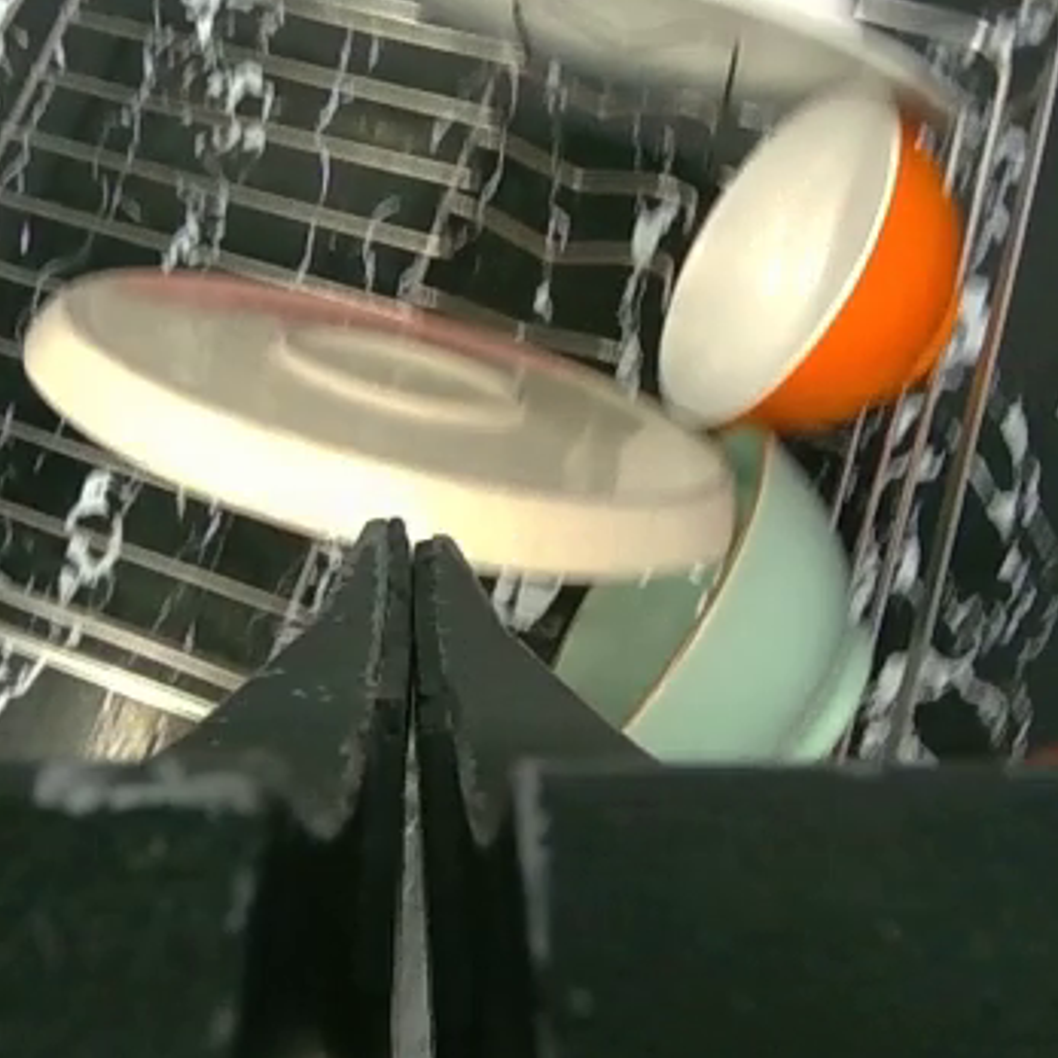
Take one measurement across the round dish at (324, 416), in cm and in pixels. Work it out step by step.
Real span ~ 18.2 cm
Opposite edges: (26, 355), (732, 496)
Span in the image = sqrt((732 - 26)**2 + (496 - 355)**2) = 720 px
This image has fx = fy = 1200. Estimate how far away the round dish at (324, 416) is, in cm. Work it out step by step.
Distance = focal length * real span / span in the image = 1200 * 18.2 / 720 = 30.3 cm
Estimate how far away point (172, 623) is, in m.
0.46
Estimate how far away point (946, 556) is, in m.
0.43
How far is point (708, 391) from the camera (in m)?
0.38
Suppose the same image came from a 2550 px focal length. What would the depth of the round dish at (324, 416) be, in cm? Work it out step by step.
Distance = focal length * real span / span in the image = 2550 * 18.2 / 720 = 64.5 cm
